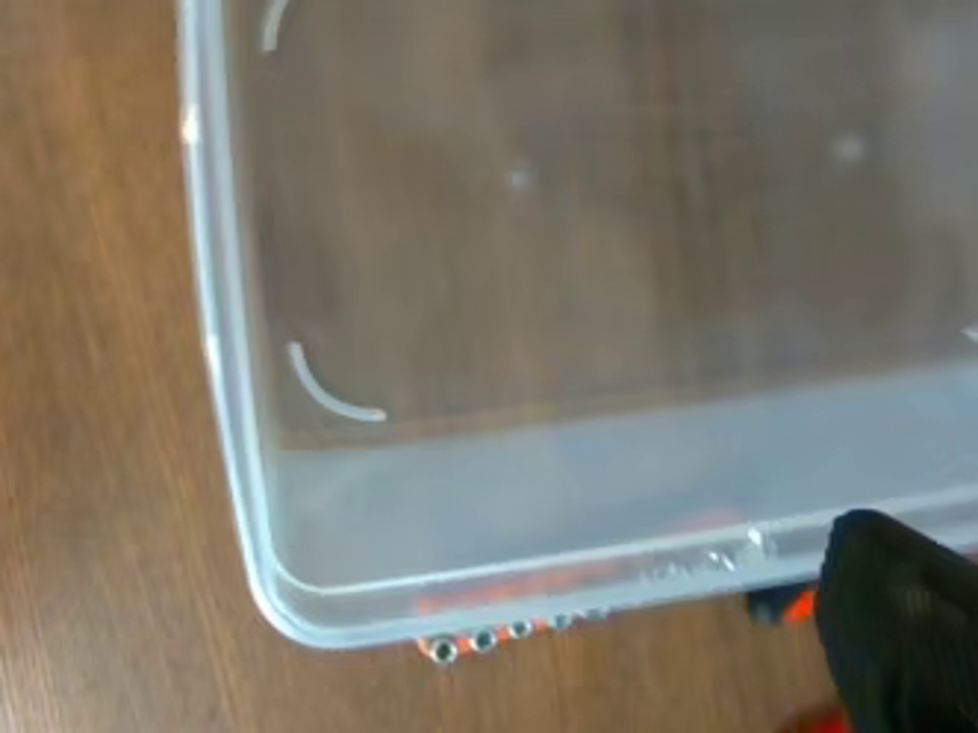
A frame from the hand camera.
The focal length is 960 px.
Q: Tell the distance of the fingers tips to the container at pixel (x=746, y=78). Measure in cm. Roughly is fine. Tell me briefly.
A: 27 cm in a straight line.
